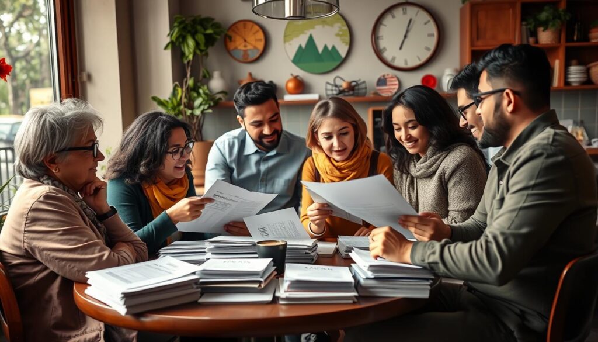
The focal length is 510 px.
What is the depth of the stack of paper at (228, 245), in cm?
159.6
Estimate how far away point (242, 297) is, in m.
1.208
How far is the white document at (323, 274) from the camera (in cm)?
127.7
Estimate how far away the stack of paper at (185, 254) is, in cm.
160.2
